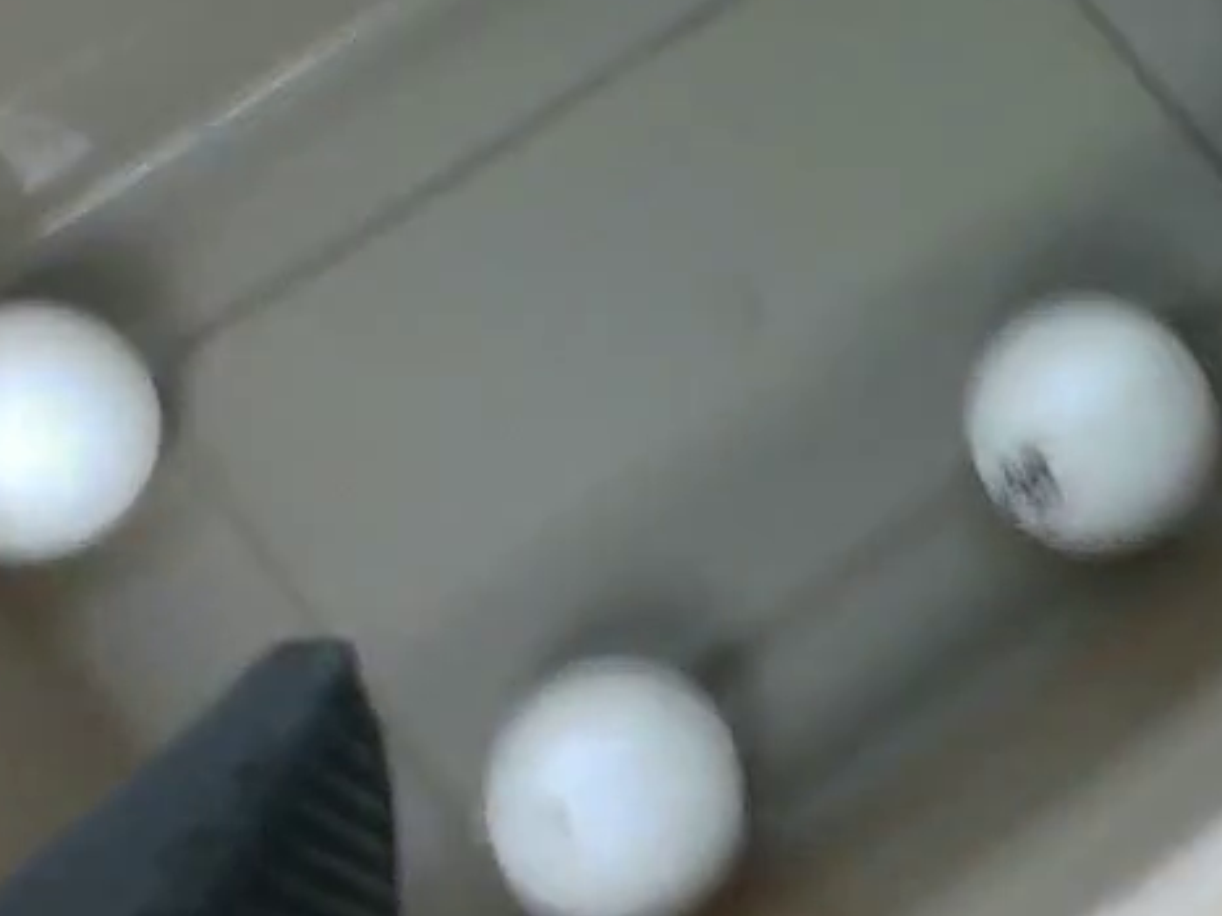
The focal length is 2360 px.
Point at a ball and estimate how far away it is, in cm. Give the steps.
Position in the image: (27, 401)
Endpoints: (24, 304), (24, 561)
Size in the image = 561 - 304 = 257 px
Actual size: about 3.9 cm
Distance = focal length * actual size / size in the image = 2360 * 3.9 / 257 = 35.8 cm
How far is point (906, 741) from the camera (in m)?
0.38
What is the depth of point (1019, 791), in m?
0.33
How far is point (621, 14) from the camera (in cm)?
41.8
